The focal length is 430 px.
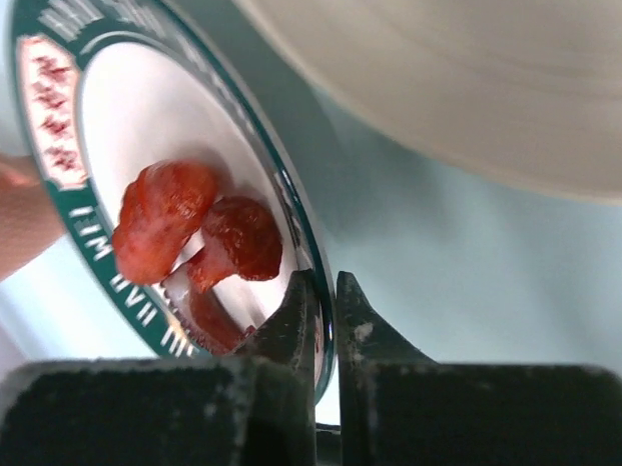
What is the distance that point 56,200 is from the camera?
23.4cm

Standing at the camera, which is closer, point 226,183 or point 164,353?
point 226,183

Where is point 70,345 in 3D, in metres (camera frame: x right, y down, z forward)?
(-0.258, 0.121, 0.473)

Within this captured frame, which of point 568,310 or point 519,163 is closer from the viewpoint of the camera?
point 519,163

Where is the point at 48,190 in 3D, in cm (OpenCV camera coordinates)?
(-13.8, -2.2, 23.2)

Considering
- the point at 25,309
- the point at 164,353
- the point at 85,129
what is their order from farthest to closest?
the point at 25,309 > the point at 164,353 > the point at 85,129

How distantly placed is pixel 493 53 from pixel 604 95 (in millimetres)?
23

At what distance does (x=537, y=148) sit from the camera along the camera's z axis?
83mm

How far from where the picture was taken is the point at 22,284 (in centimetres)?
46.0

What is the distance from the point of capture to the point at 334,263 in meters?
0.165

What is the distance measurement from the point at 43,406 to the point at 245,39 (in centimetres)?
12.9

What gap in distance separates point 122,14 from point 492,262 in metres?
0.143

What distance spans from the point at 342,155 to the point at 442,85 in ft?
0.162

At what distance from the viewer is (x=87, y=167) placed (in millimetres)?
220

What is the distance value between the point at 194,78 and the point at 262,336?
99 mm

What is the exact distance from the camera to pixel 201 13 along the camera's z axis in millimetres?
144

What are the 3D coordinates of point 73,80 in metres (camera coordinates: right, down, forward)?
(-0.101, -0.065, 0.187)

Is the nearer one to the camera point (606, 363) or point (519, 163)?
point (519, 163)

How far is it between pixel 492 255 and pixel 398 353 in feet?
0.196

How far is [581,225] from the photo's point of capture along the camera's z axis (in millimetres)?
104

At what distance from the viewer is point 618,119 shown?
77 millimetres

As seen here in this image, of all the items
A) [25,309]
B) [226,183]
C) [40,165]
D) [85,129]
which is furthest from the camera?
[25,309]

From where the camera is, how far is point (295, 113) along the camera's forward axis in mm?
141
